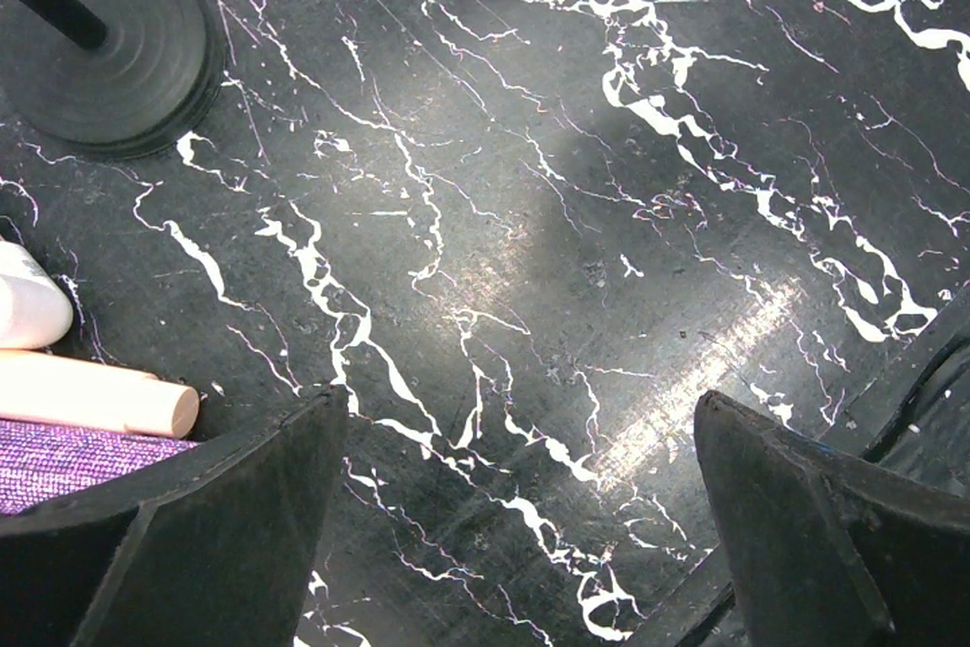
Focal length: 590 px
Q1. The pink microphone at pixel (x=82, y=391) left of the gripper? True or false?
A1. True

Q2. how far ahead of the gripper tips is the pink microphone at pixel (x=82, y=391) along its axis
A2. 6.5 cm

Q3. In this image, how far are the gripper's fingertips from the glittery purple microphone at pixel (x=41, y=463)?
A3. 22.6 cm

